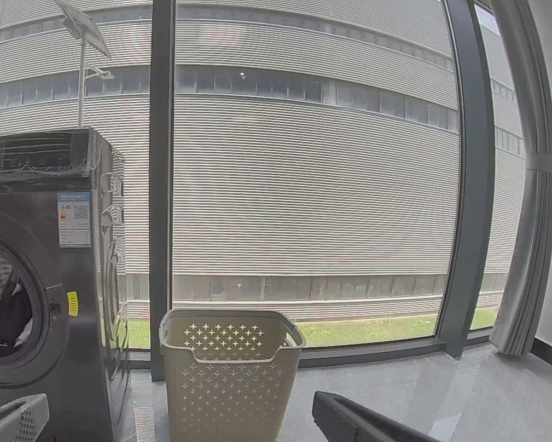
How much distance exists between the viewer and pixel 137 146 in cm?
96.8

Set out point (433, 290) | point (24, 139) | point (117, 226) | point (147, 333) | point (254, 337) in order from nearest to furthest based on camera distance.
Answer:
point (24, 139) → point (117, 226) → point (254, 337) → point (147, 333) → point (433, 290)

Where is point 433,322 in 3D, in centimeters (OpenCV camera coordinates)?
(88.4, 51.3, 149.7)

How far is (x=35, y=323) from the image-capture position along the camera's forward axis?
0.433 m

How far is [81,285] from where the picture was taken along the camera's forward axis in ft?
1.520

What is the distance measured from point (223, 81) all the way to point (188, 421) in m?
1.162

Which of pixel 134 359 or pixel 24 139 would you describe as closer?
pixel 24 139

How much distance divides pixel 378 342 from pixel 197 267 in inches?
38.56

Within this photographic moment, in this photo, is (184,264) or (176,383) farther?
(184,264)

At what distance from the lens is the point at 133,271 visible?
0.958 meters

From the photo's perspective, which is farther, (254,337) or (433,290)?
(433,290)

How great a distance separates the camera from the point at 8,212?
398mm

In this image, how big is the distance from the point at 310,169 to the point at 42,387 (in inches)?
45.69

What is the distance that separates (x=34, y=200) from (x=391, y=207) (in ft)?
4.399

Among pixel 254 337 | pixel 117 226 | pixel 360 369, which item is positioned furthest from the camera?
pixel 360 369

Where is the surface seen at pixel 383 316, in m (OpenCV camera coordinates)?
(0.541, 0.441, 1.374)

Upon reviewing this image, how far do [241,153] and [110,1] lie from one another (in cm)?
85.9

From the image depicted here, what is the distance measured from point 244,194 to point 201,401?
73.7cm

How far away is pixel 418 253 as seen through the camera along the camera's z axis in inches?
55.44

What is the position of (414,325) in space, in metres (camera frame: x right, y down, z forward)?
(0.748, 0.511, 1.450)

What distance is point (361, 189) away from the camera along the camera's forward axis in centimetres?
127.1

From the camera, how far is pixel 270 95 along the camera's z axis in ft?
3.667

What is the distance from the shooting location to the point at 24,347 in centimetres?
42.6
